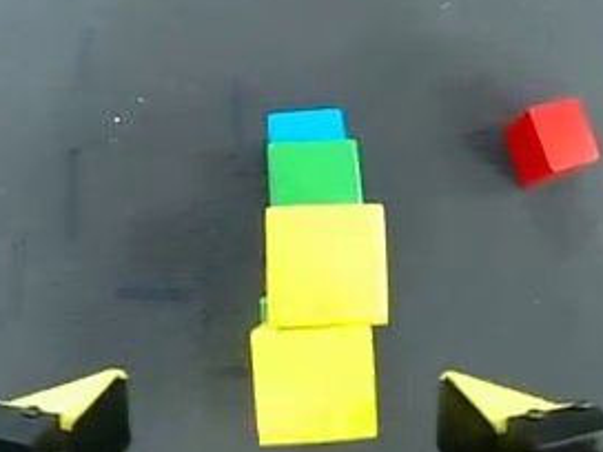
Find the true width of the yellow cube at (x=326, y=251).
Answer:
I'd say 0.030 m.
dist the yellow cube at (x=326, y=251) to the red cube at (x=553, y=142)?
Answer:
I get 0.130 m.
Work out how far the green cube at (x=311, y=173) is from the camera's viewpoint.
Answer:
Around 0.151 m.
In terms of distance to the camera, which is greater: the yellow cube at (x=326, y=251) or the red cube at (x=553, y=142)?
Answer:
The red cube is the farther one.
